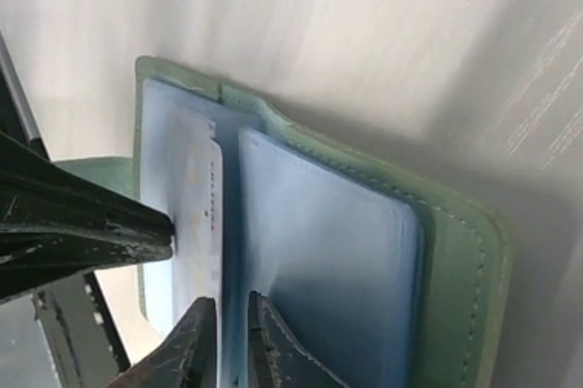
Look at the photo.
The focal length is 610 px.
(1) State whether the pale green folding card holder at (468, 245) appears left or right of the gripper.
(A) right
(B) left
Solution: (A) right
